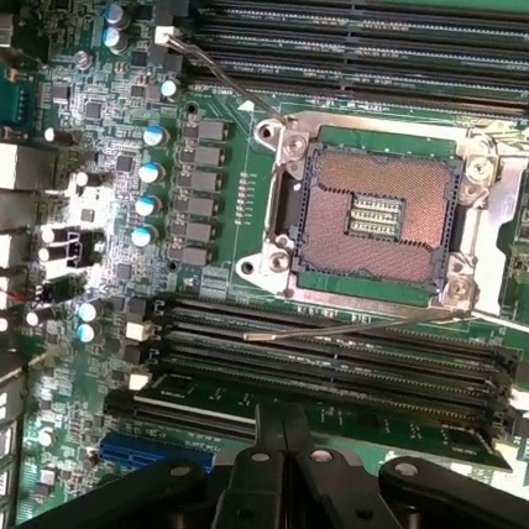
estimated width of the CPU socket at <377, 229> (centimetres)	9
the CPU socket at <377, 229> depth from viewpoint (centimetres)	19
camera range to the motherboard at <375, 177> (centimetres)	19
